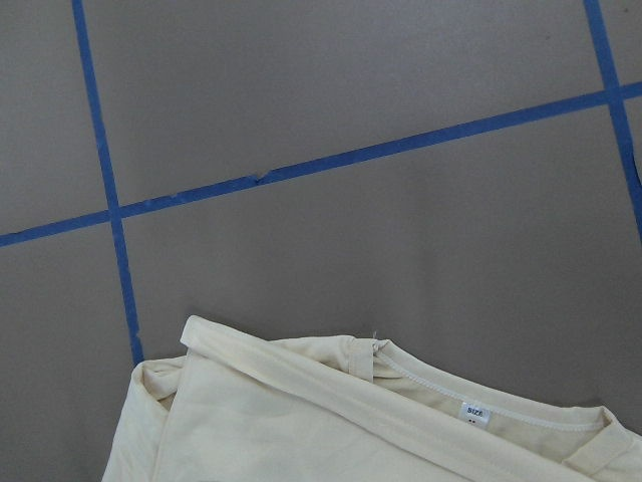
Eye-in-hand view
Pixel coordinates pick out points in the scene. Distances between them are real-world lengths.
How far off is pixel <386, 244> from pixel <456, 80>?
5.2 in
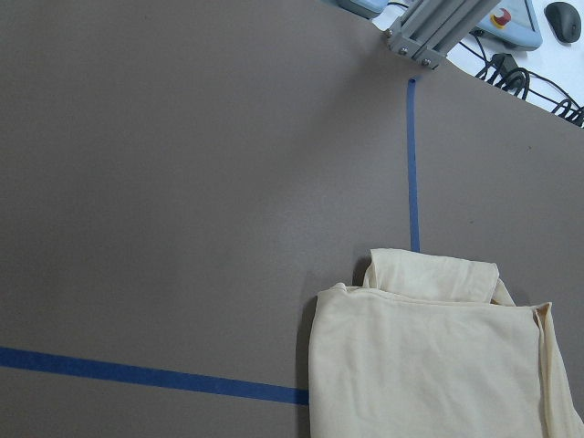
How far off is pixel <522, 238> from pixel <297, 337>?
11.4 in
